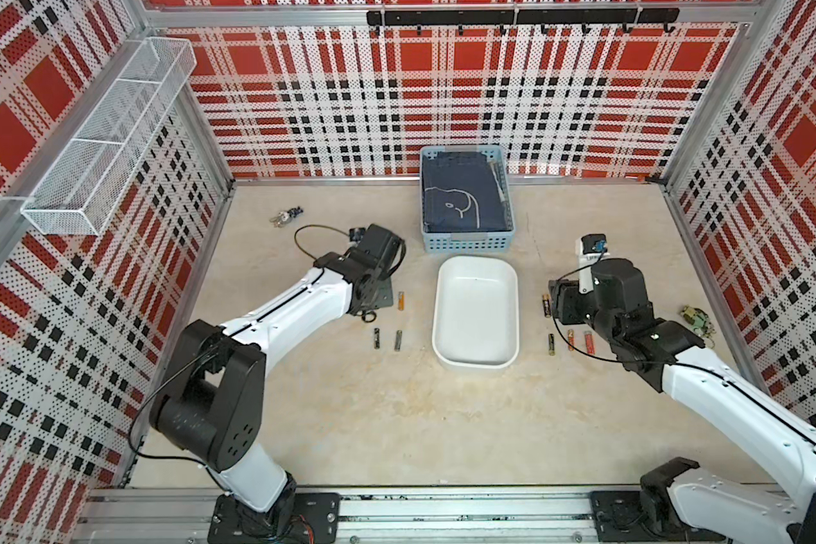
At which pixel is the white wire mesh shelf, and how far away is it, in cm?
(85, 186), 70.7 cm
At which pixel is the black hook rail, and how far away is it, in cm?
(629, 15), 90.1 cm
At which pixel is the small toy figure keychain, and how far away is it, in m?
(278, 219), 1.130 m
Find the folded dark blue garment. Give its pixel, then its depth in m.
(463, 191), 1.097 m
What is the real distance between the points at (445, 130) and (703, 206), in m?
0.658
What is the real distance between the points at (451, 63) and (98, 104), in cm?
66.1
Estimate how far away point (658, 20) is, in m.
0.900
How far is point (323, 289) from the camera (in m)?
0.596
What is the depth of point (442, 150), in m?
1.213
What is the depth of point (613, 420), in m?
0.857
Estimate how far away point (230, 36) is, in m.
0.963
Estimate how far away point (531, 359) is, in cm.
92.8
